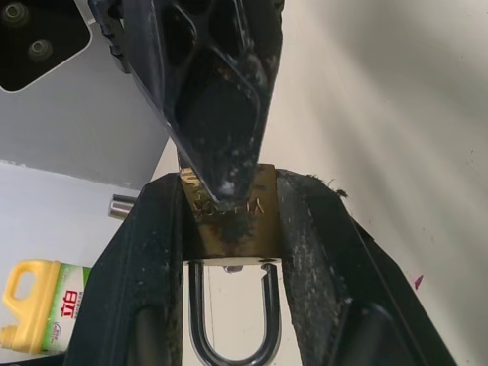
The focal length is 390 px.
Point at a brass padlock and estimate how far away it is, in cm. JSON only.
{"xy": [247, 232], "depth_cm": 8.7}
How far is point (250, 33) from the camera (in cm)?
7.0
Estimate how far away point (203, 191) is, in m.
0.089
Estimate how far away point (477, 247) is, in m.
0.139
